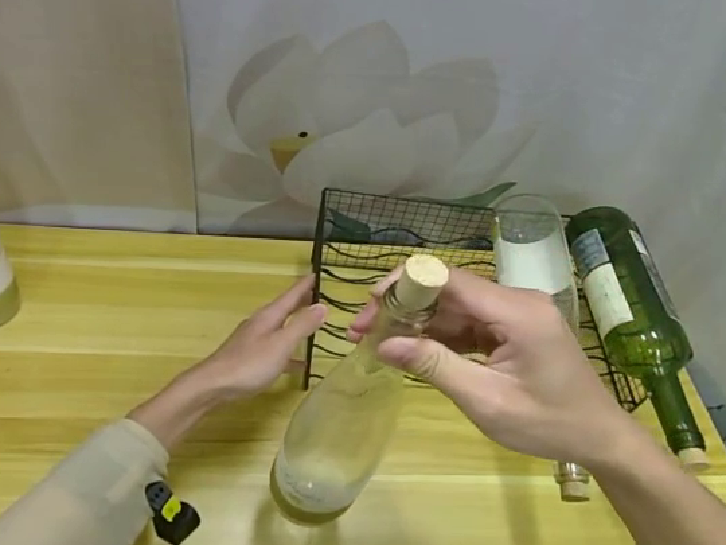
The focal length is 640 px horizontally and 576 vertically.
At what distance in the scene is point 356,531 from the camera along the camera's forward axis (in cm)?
61.2

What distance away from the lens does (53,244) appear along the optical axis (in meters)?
0.787

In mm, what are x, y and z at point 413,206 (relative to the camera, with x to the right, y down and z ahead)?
(57, -85, 739)

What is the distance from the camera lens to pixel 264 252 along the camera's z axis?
0.823 m

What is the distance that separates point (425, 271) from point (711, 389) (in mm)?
656

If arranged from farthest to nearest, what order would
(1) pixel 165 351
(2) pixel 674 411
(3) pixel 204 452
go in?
(1) pixel 165 351 → (3) pixel 204 452 → (2) pixel 674 411

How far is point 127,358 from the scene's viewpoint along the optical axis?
693mm

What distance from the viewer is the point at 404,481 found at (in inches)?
25.82

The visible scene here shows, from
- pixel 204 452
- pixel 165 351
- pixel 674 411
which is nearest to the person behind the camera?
pixel 674 411

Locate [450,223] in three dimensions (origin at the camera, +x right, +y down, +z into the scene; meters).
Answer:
(0.103, -0.064, 0.758)

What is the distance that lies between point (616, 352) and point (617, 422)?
333mm

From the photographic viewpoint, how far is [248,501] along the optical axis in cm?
61.3

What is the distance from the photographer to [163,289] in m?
0.756

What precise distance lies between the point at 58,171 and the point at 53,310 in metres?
0.172

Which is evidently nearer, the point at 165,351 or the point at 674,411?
the point at 674,411

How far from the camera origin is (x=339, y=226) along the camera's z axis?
74.0cm

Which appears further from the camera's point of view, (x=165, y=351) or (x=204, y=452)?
(x=165, y=351)

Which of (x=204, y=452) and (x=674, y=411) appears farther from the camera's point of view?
(x=204, y=452)

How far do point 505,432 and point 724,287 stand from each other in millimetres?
562

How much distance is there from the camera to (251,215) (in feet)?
2.649

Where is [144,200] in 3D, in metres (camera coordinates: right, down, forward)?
(-0.264, -0.096, 0.761)

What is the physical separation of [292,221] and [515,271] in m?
0.296

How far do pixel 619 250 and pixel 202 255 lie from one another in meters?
0.500
